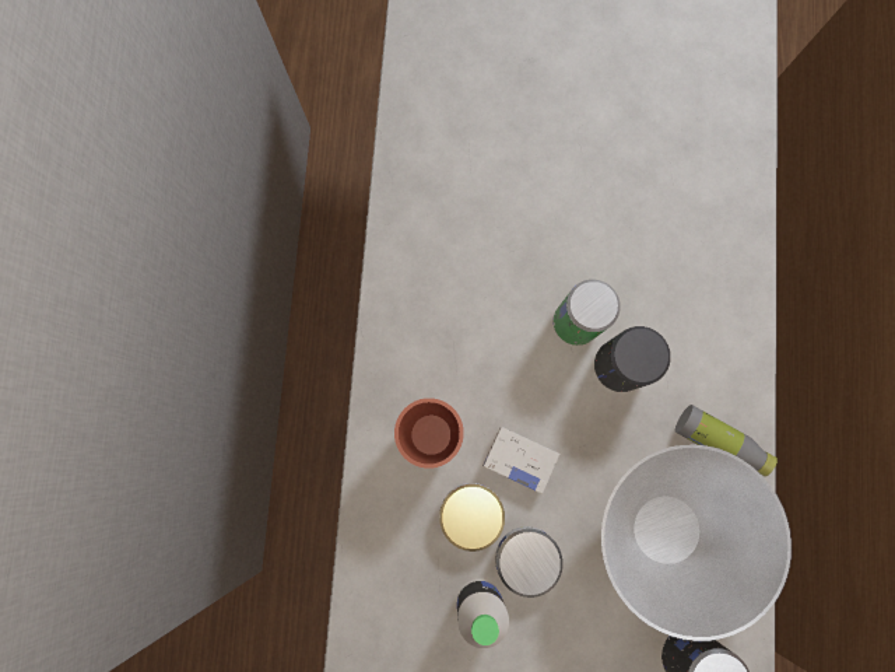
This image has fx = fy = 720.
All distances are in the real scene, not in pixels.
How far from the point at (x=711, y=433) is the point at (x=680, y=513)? 0.115m.
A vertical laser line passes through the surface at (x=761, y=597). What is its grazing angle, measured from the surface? 22 degrees.
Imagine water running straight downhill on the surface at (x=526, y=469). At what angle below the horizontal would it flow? 0 degrees.
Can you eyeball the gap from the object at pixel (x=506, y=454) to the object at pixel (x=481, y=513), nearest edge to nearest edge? 0.022m.
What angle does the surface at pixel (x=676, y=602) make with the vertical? 30 degrees.
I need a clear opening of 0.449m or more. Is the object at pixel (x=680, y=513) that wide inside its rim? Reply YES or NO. NO.
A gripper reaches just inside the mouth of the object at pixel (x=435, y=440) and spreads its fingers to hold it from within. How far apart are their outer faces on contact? 0.074m.
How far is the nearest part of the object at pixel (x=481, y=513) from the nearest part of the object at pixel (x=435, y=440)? 0.041m.
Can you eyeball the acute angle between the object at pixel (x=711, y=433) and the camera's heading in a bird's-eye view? 60 degrees.
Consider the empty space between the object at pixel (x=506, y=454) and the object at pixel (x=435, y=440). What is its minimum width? 0.046m.
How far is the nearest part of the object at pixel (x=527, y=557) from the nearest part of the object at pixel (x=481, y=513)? 0.008m.
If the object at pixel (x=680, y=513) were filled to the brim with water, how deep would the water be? 0.112m.
